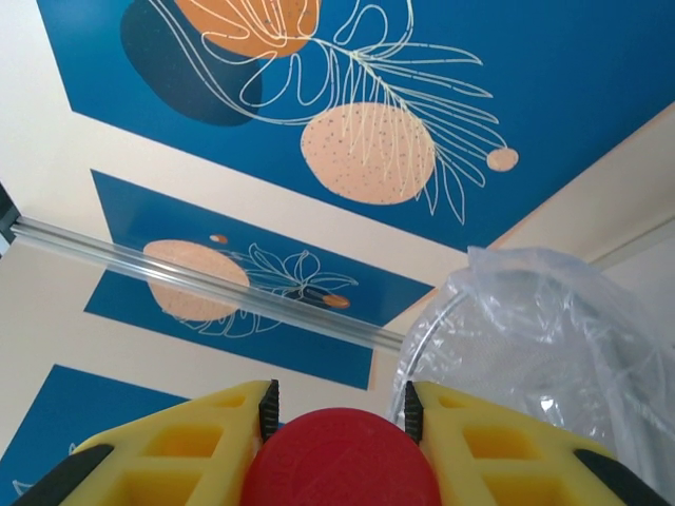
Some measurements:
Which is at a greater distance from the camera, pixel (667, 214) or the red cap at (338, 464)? Pixel (667, 214).
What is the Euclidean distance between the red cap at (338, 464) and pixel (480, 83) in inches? Roughly 16.4 inches.
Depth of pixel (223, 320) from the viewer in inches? Roughly 35.3 inches.
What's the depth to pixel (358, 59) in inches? Roughly 16.1 inches.
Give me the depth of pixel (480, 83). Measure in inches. Roughly 15.9 inches.
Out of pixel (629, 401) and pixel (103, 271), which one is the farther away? Pixel (103, 271).
